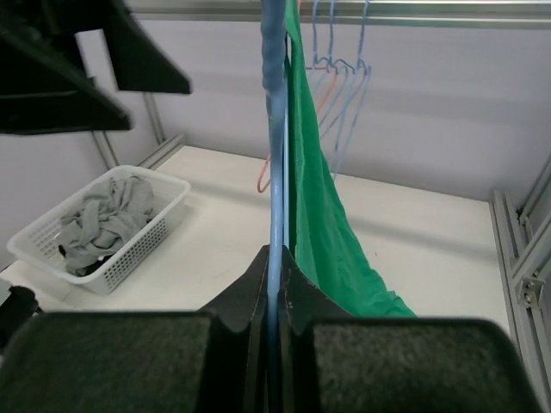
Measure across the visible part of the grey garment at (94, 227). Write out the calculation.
Real span ≈ 24.3 cm
Edge pixels: (65, 254), (146, 182)
Span in the image = √((146 − 65)² + (254 − 182)²) = 108 px
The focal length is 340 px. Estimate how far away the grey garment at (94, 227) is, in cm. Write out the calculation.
Depth = focal length × real span ÷ span in the image = 340 × 24.3 ÷ 108 = 76.5 cm
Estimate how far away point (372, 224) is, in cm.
85.6
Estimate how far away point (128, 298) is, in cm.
71.6
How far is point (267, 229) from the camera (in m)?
0.861
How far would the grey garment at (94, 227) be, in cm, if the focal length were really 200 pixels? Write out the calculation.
Depth = focal length × real span ÷ span in the image = 200 × 24.3 ÷ 108 = 45.0 cm
